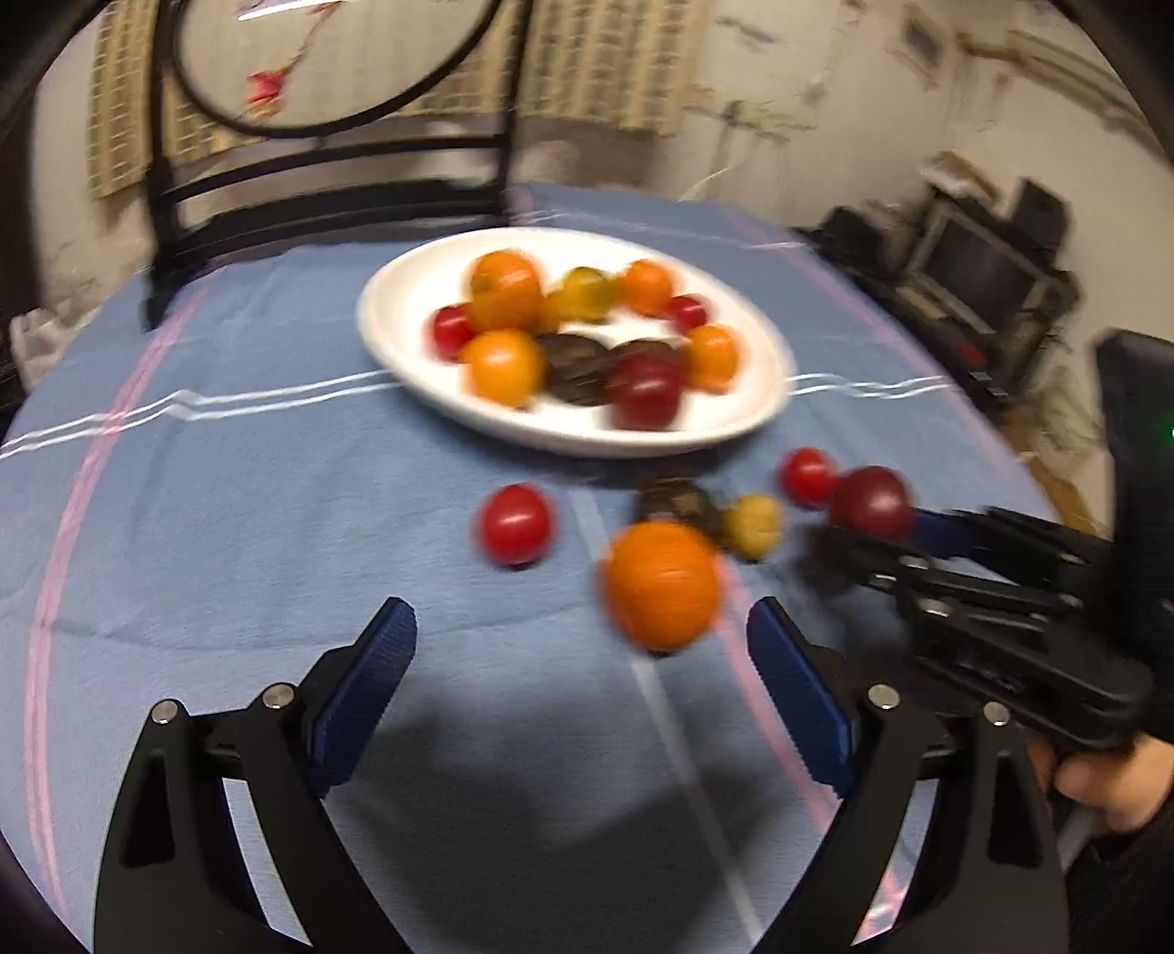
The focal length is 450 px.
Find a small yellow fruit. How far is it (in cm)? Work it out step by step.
Location: (756, 518)
Edges: (753, 494), (753, 561)
Size in pixels = 561 - 494 = 67 px
True size ≈ 2.8 cm
Distance from the camera = focal length * true size / size in pixels = 450 * 2.8 / 67 = 18.8 cm
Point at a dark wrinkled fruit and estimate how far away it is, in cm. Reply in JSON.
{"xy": [577, 362], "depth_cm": 21.1}
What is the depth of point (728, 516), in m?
0.18
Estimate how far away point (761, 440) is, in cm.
24.2
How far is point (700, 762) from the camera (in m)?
0.13
